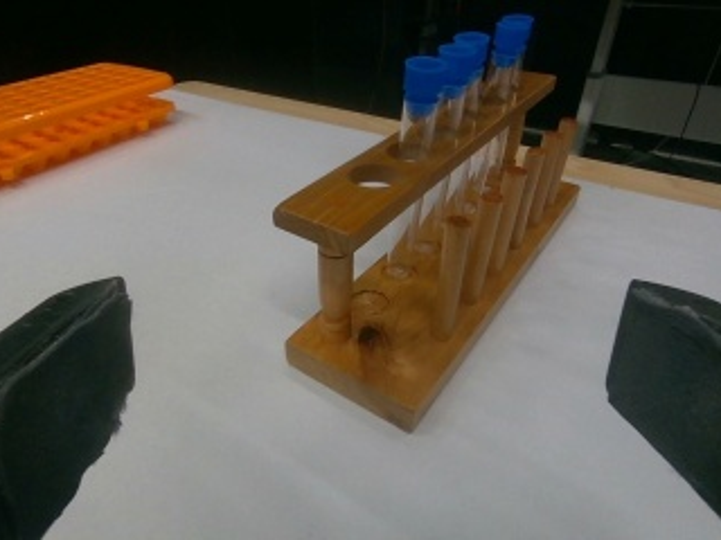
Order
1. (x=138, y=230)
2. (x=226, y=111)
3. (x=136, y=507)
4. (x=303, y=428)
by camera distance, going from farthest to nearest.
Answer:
(x=226, y=111), (x=138, y=230), (x=303, y=428), (x=136, y=507)

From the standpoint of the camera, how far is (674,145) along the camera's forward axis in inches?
72.43

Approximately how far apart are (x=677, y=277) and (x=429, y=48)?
1.868 m

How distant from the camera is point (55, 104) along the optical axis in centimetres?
40.6

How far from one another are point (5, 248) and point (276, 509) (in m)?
0.266

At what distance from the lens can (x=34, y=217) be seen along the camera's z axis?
34.2 centimetres

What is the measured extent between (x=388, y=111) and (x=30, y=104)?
1.388 metres

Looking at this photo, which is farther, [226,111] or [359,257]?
[226,111]

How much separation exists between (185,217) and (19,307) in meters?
0.123

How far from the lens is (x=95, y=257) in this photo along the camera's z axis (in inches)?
11.83

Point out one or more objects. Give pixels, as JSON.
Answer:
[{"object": "wooden test-tube rack", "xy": [429, 271]}]

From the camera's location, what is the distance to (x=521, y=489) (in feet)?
0.604

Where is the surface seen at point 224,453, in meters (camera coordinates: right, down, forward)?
(-0.055, 0.074, 0.192)

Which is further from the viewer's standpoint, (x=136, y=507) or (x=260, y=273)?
(x=260, y=273)

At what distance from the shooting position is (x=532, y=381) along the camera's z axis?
0.227 metres

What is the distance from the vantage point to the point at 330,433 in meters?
0.201

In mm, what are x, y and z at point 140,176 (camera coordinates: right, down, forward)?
(-187, -79, 400)

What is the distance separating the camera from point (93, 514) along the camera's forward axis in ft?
0.555
